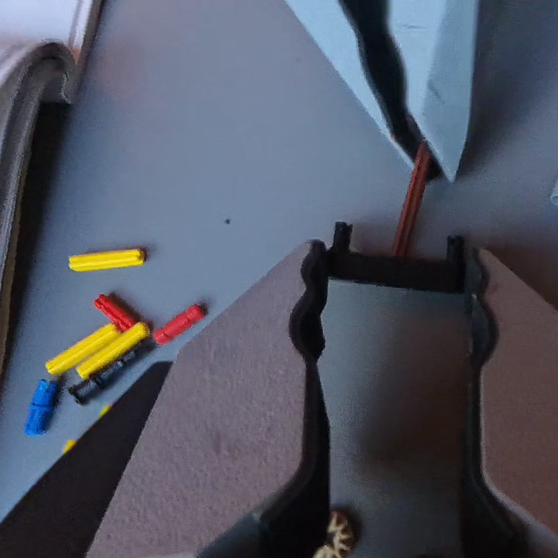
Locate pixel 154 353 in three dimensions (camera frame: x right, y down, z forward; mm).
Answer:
(-34, 23, 172)

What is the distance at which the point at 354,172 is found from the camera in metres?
0.167

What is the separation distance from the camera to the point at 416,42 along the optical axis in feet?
0.411

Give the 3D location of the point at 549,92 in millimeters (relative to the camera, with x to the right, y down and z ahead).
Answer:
(83, -57, 153)

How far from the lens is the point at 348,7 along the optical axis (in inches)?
5.37

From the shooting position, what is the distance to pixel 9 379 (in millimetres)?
186

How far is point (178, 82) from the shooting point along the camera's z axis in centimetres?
19.8

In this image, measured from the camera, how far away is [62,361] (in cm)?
17.6

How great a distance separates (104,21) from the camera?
21.7 centimetres

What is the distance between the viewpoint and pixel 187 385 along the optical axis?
9.3 centimetres

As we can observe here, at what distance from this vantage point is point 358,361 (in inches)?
5.91
